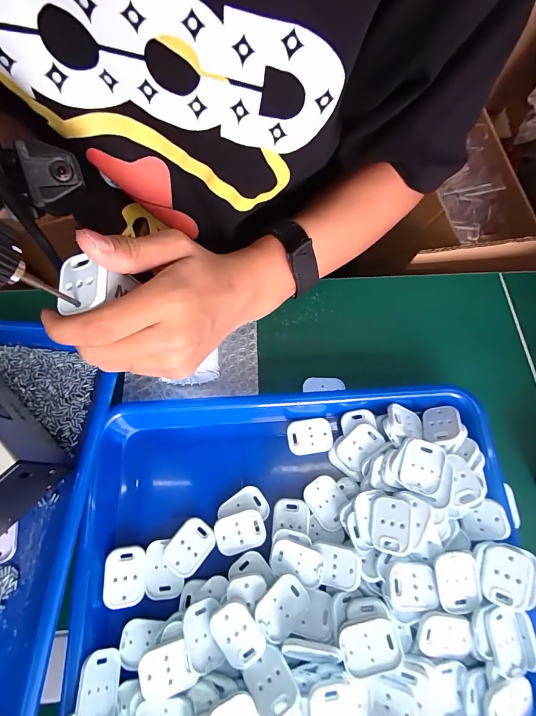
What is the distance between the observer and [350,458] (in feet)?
0.975

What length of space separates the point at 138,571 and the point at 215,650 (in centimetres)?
7.9

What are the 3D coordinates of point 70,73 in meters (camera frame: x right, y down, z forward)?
(-0.114, -0.164, 0.201)

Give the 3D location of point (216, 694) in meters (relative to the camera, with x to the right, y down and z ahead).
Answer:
(-0.034, 0.222, 0.230)

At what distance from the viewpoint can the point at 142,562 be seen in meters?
0.271

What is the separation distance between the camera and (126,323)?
0.190 metres

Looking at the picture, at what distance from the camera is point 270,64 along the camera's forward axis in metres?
0.184

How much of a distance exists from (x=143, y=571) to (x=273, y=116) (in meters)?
0.329

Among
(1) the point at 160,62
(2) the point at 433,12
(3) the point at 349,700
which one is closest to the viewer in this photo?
(2) the point at 433,12

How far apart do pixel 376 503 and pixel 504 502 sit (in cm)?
9.8

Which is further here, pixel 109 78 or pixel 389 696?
pixel 389 696

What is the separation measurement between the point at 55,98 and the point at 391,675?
0.429 m

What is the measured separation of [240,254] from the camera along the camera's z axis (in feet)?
0.845

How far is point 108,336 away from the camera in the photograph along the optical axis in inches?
7.40

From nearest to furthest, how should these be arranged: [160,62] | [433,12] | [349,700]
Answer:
[433,12] → [160,62] → [349,700]

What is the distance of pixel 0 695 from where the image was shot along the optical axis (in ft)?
0.786

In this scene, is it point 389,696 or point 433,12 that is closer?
point 433,12

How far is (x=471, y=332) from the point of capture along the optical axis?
1.252 feet

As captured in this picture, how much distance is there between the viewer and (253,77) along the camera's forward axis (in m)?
0.191

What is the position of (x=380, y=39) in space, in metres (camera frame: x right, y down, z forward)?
(0.060, -0.171, 0.187)

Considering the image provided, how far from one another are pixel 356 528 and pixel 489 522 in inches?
4.08

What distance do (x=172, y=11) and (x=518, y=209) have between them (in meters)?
0.715
